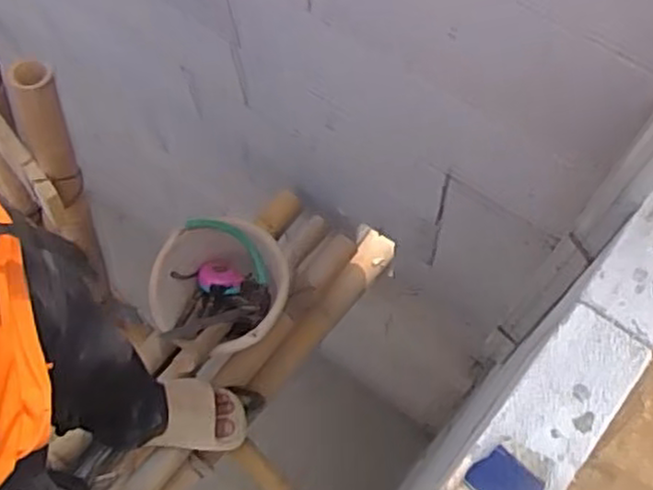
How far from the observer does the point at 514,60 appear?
30.41 inches

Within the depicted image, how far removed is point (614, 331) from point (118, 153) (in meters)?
1.677

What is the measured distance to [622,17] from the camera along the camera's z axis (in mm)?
638

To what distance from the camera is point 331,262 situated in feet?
5.063

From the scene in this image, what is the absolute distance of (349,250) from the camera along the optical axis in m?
1.556

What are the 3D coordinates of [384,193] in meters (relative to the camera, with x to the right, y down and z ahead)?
(0.103, -0.091, 1.292)

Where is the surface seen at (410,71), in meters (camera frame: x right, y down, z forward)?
(0.106, -0.220, 0.922)

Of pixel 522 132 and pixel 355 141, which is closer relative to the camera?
pixel 522 132

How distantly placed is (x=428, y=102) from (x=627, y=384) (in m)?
0.497

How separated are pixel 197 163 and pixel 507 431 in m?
1.506

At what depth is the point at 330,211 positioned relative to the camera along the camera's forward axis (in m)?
1.552

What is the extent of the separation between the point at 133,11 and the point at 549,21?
976mm

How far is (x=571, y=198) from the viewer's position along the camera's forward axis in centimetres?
89.8

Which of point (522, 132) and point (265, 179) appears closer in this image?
point (522, 132)

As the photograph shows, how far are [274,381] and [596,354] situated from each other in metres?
0.974

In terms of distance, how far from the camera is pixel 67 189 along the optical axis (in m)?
1.047

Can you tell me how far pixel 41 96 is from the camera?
2.879 ft

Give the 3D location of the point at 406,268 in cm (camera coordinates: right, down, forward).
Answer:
(17.6, 5.2, 160.1)

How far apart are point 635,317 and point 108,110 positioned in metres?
1.542

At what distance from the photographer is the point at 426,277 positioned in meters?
1.534

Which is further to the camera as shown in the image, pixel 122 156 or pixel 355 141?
pixel 122 156

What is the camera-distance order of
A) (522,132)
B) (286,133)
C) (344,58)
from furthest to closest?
(286,133)
(344,58)
(522,132)

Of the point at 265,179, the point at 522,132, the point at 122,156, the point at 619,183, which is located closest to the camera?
the point at 619,183
